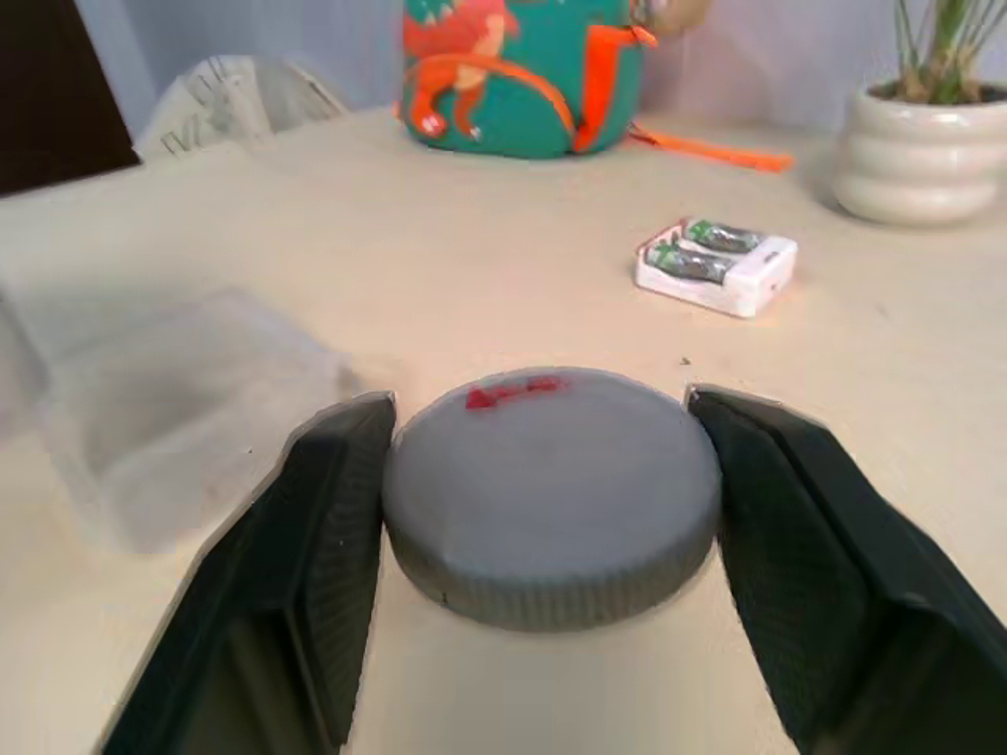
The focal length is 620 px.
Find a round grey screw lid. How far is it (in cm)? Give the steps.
Position in the image: (551, 489)
Endpoints: (383, 500), (719, 500)
Apparent size = 719 − 383 = 336 px
Actual size ≈ 4.5 cm
Distance = focal length × actual size / apparent size = 620 × 4.5 / 336 = 8.3 cm
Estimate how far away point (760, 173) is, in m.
0.51
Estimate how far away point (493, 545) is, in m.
0.07
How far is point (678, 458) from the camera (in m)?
0.09
